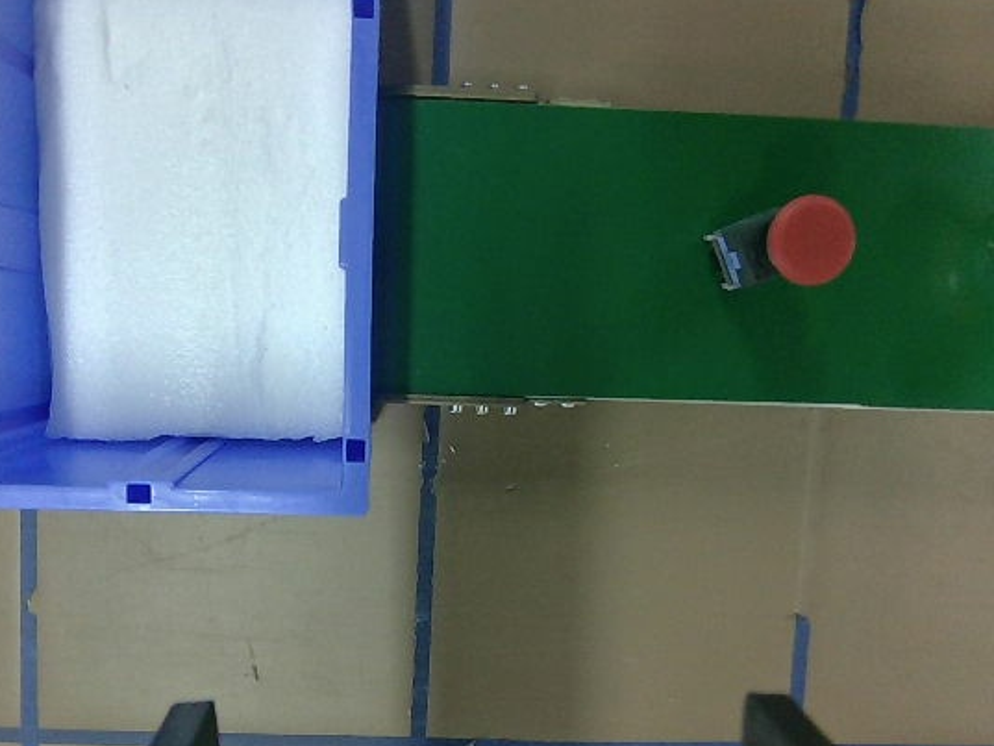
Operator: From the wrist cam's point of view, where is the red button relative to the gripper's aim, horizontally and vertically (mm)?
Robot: 170 millimeters right; 110 millimeters up.
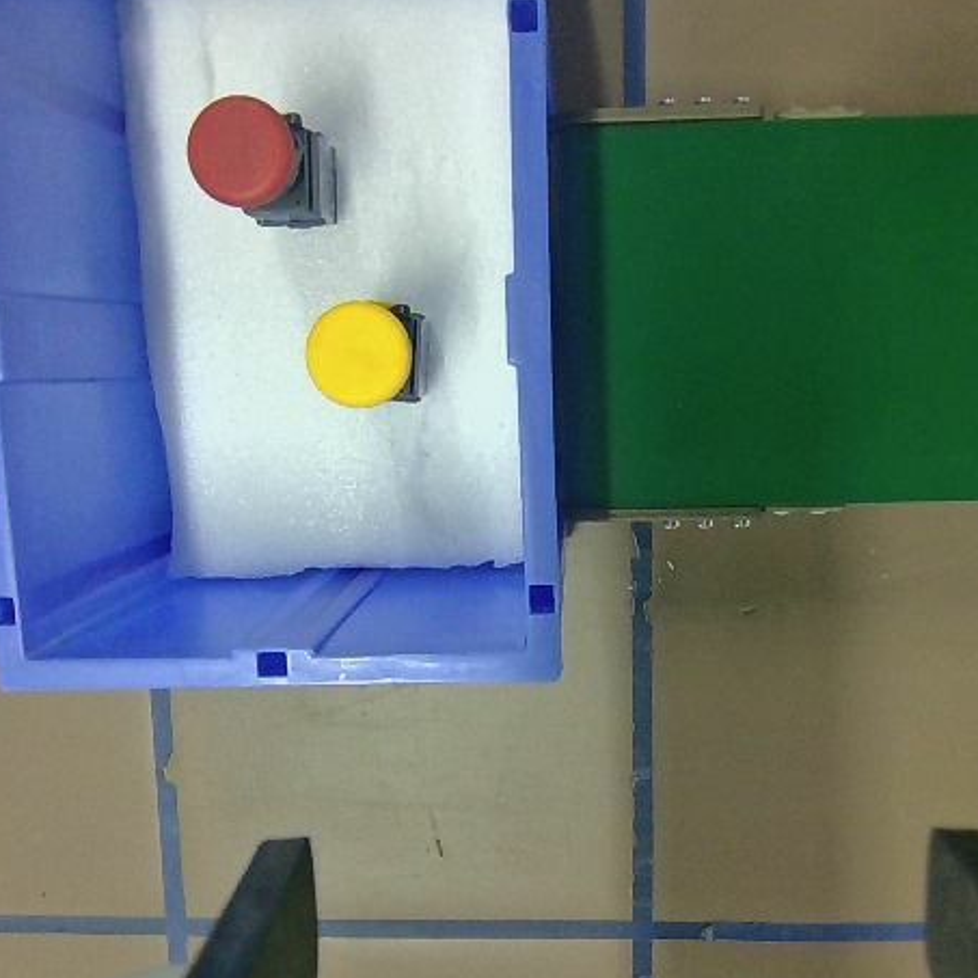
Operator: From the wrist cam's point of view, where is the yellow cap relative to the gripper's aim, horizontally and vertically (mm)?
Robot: 77 millimeters left; 90 millimeters up.
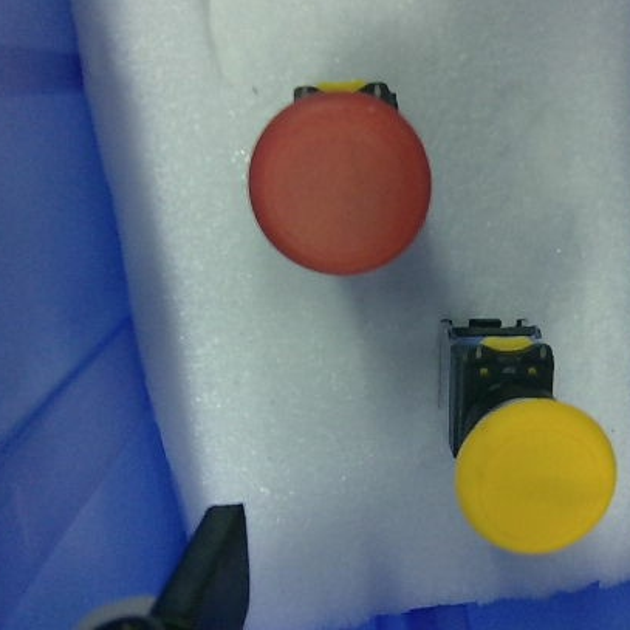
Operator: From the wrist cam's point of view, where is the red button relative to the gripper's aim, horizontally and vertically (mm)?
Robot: 25 millimeters left; 76 millimeters up.
